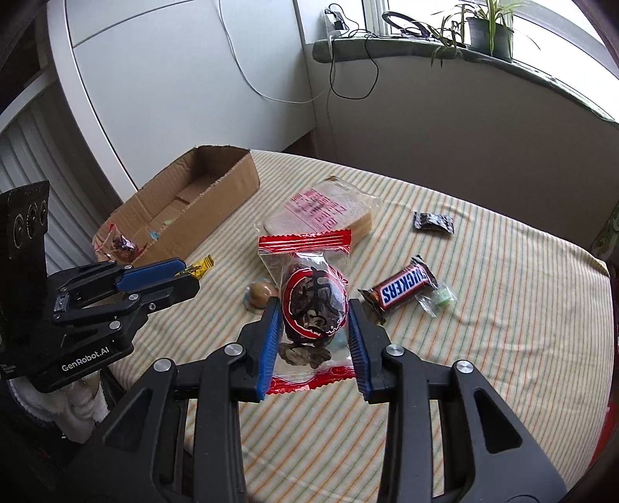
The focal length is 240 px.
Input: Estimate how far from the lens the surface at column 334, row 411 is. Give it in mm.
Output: Roughly 155 mm.
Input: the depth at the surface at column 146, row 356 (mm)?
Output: It's 199 mm away.
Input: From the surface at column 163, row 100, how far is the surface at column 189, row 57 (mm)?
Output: Somewhere around 115 mm.
